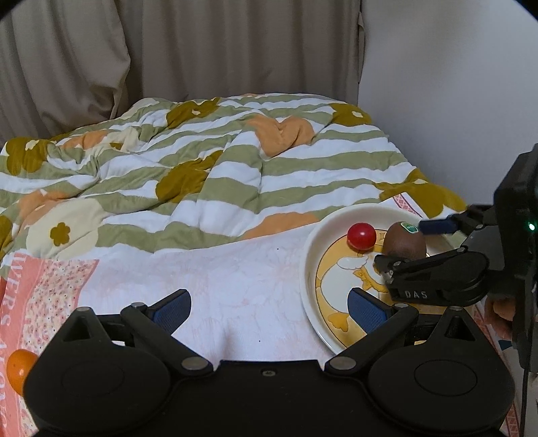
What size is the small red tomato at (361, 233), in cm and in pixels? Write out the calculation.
Real size ≈ 3.1 cm
Endpoints: (361, 222), (361, 250)
Size in pixels = 250 − 222 = 28 px
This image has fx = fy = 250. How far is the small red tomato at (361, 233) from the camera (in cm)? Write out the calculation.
Distance from the camera = focal length × real size ÷ size in pixels = 250 × 3.1 ÷ 28 = 27.7 cm
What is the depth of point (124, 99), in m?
0.92
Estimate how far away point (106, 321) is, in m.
0.08
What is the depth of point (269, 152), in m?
0.71
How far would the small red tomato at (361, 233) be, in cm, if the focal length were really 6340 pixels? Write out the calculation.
Distance from the camera = focal length × real size ÷ size in pixels = 6340 × 3.1 ÷ 28 = 701.9 cm
